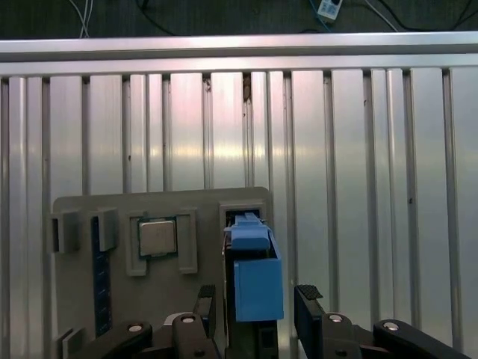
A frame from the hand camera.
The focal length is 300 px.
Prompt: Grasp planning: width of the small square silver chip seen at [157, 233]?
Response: 3cm.

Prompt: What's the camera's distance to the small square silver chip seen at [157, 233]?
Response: 27cm.

